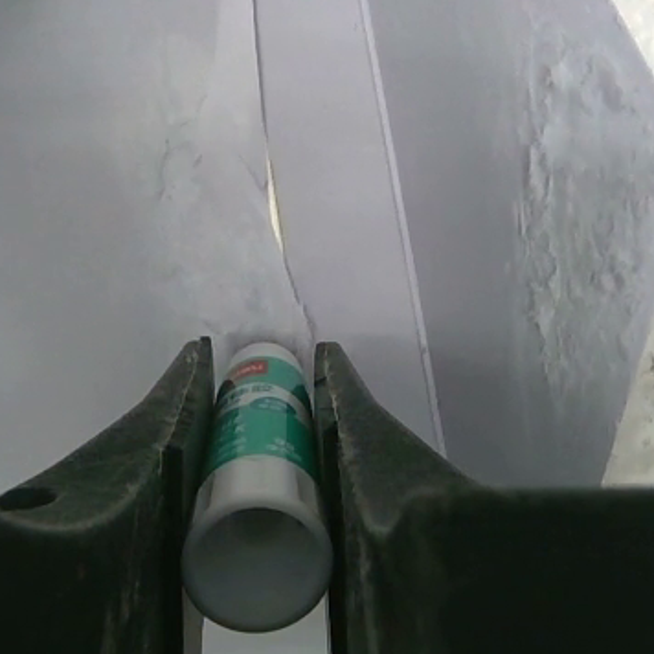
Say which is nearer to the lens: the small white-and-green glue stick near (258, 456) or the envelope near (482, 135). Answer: The small white-and-green glue stick
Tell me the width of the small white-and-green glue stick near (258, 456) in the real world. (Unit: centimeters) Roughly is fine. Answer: ~2 cm
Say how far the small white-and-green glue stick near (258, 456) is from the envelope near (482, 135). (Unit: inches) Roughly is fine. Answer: ~3 in
